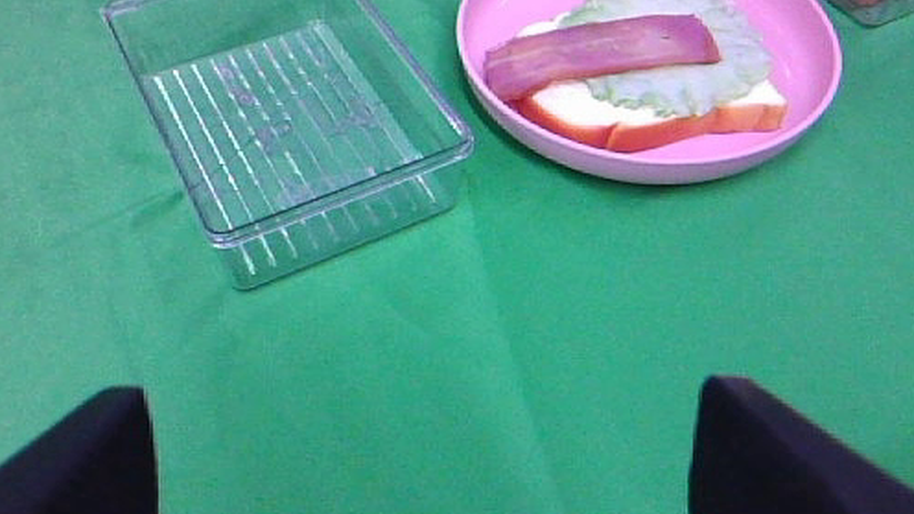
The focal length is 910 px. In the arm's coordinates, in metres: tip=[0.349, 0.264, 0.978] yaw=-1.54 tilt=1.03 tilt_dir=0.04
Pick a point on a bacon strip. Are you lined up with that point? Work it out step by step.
Bacon strip: pixel (524, 63)
Going straight down, the gripper lands: below the picture
Error right in the picture ≈ 0.061 m
Error up in the picture ≈ 0.327 m
Picture right, in the arm's axes = (cos(yaw), sin(yaw)) = (cos(-1.54), sin(-1.54)) = (0.031, -1.000)
Picture up, in the arm's axes = (-sin(yaw), cos(yaw)) = (1.000, 0.031)
Move = error right × picture right + error up × picture up = 0.061 × (0.031, -1.000) + 0.327 × (1.000, 0.031) = (0.329, -0.051) m
Goal = tip + move = (0.349, 0.264) + (0.329, -0.051) = (0.678, 0.213) m
Length of the move = √(0.329² + (-0.051)²) = 0.333 m
Lined up (within 0.02 m)? 0.333 ≥ 0.02, so no
